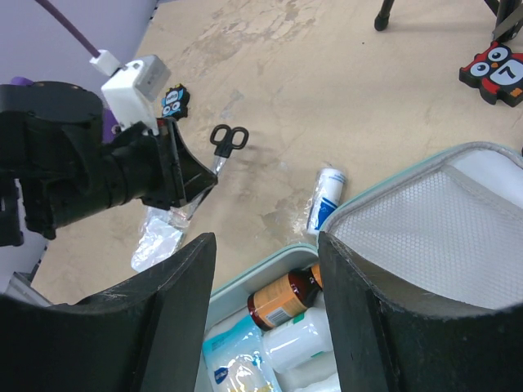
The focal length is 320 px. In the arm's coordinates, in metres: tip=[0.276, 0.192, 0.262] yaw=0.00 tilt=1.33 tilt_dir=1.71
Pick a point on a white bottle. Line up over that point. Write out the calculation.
White bottle: at (302, 338)
Going straight down, the gripper lands at: (375, 297)
Gap right in the picture ≈ -0.067 m
Gap up in the picture ≈ -0.040 m
Picture right, in the arm's axes = (cos(yaw), sin(yaw)) = (cos(0.00), sin(0.00)) = (1.000, 0.000)
Picture up, in the arm's axes = (-sin(yaw), cos(yaw)) = (0.000, 1.000)
Move = gap right × picture right + gap up × picture up = -0.067 × (1.000, 0.000) + (-0.040) × (0.000, 1.000) = (-0.067, -0.040) m
Goal = tip + move = (0.276, 0.192) + (-0.067, -0.040) = (0.209, 0.152) m
Length of the move = √((-0.067)² + (-0.040)²) = 0.078 m
Lined up to begin with (within 0.02 m)? 0.078 ≥ 0.02, so no
